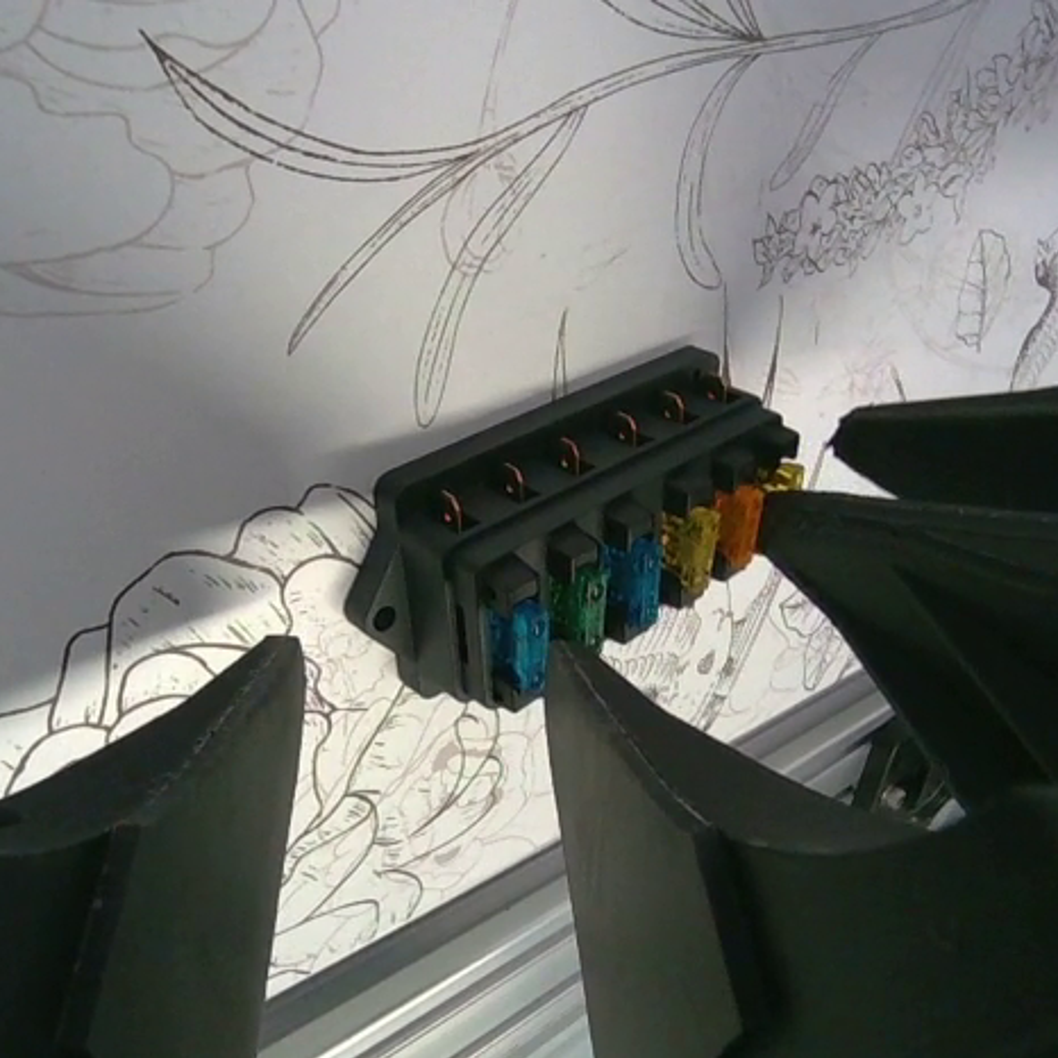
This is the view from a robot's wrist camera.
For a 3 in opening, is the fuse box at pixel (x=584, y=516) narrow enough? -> Yes
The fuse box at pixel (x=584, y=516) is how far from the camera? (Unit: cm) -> 16.8 cm or so.
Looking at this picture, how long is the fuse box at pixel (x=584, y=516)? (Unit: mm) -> Maybe 99 mm.
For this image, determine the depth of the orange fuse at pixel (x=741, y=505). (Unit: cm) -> Approximately 18.6 cm.
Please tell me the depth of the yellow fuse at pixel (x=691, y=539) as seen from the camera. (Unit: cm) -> Close to 18.3 cm.
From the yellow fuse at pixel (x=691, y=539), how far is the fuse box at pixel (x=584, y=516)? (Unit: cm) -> Around 2.9 cm, point to point.
